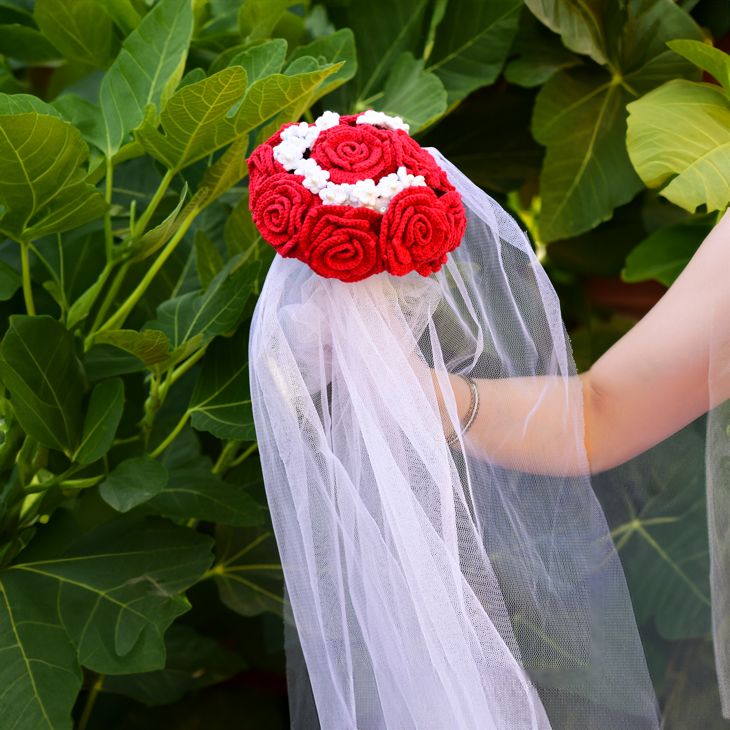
Query: Between the silver bracelet and the point at x=580, y=145, what's closest to the camera?
[A] the point at x=580, y=145 [B] the silver bracelet
Result: [B]
Query: Which is at a greater distance from the camera, the red rose crochet bouquet or the point at x=115, y=589?
[A] the point at x=115, y=589 [B] the red rose crochet bouquet
Result: [A]
Query: What's the spatial distance between the point at x=580, y=145 and the red rose crochet bouquet at x=354, y=197?
[A] 0.518 m [B] 0.958 m
Result: [A]
Query: How far is the point at x=115, y=589 from the silver bracelet at x=471, y=411?
[A] 0.412 m [B] 0.264 m [C] 0.169 m [D] 0.109 m
Result: [A]
Query: does the point at x=47, y=386 exceed 0.46 m in distance from the camera
[A] No [B] Yes
Result: [B]
Query: Is the point at x=629, y=368 less than 0.63 m out from the lens?
[A] No [B] Yes
Result: [A]
